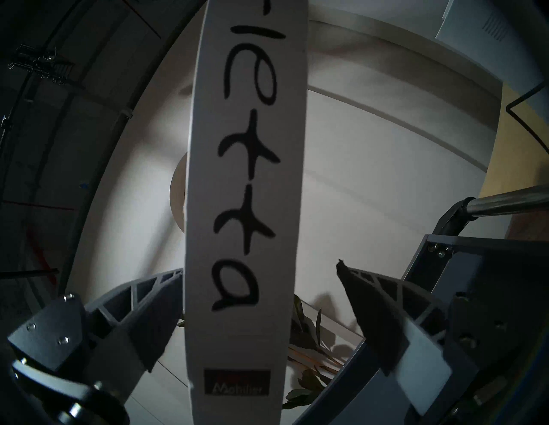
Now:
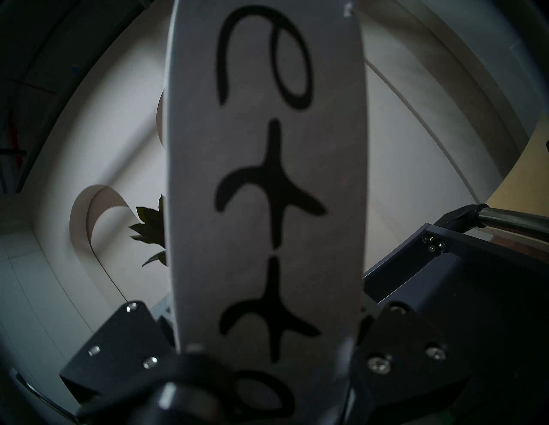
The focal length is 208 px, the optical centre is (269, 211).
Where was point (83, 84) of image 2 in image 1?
[97, 196]
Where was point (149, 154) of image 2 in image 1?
[175, 243]
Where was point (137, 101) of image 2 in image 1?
[151, 200]
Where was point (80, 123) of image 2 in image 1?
[105, 232]
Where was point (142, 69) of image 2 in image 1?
[146, 171]
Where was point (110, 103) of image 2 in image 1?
[127, 208]
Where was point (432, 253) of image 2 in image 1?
[443, 258]
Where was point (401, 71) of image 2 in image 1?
[367, 88]
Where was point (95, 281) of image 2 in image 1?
[154, 375]
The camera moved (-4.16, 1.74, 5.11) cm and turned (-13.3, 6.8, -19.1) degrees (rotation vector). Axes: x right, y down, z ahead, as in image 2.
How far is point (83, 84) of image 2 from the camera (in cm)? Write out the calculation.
Same point in image 1: (97, 196)
Lens distortion: too large to triangulate
Depth ≈ 141.4 cm
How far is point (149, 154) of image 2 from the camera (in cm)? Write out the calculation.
Same point in image 1: (175, 243)
Lens distortion: small
With the camera's turn undone = (175, 243) rotated by (13.3, -6.8, 19.1) degrees = (145, 156)
Shift in x = 145 - 149 = -4 px, too small to triangulate
Depth ≈ 135.0 cm
